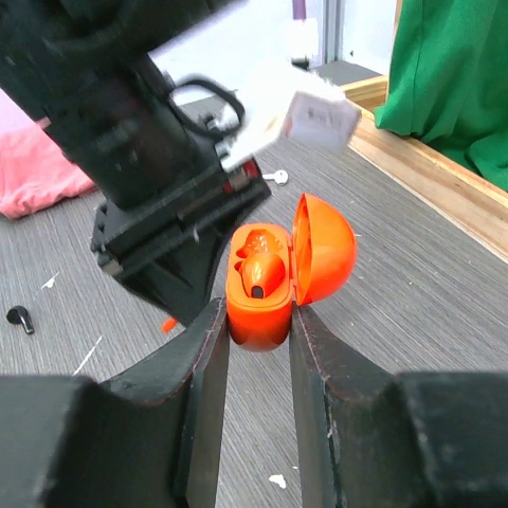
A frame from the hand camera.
Q1. The orange earbud at (262, 270) width?
A1. Approx. 1.3cm

Q2. Of the pink cloth at (18, 174) and the orange earbud at (262, 270), which sits deeper in the scene?
A2. The pink cloth

